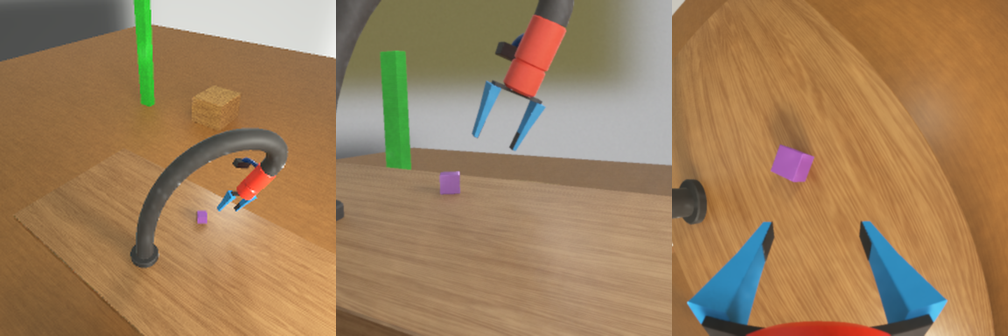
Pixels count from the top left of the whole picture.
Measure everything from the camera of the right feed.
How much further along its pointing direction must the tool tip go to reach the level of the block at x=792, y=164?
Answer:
The fingertips would come level with the block at x=792, y=164 after a forward move of 82 mm.
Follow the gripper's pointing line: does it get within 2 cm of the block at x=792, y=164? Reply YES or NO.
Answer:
NO
